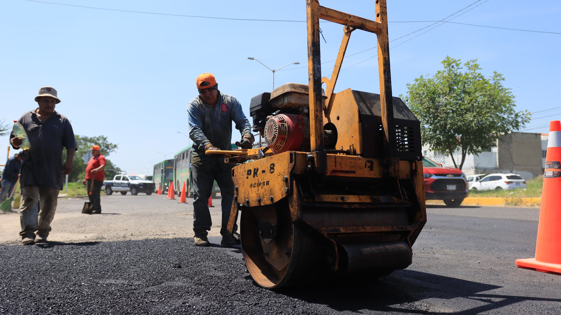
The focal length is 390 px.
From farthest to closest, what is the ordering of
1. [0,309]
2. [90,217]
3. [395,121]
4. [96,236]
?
1. [90,217]
2. [96,236]
3. [395,121]
4. [0,309]

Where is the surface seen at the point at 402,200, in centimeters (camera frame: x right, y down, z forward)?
(89, 31, 288)

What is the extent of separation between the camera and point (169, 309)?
2.38 metres

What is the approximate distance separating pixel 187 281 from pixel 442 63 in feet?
71.4

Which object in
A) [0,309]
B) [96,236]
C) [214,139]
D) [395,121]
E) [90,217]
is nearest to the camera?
[0,309]

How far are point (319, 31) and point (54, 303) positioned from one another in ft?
8.23

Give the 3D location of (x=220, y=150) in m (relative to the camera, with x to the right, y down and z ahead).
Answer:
(-0.58, -0.07, 3.79)

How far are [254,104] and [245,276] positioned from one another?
1565 millimetres

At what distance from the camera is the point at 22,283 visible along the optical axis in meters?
2.99

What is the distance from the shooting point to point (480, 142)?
67.9 feet

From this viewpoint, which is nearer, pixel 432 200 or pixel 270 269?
pixel 270 269

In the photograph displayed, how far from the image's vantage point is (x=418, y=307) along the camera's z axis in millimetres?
2408

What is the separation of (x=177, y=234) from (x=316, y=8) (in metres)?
4.25

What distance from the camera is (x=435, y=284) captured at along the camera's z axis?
3012mm

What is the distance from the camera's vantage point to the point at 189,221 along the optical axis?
314 inches

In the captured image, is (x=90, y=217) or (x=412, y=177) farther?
(x=90, y=217)

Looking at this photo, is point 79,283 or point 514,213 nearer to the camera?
point 79,283

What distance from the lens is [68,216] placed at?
9.06 meters

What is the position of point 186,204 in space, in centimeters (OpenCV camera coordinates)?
(-356, 179, 1490)

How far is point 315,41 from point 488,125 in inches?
796

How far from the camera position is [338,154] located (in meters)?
2.92

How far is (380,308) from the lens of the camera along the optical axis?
2365 millimetres

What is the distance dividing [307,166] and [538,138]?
5649cm
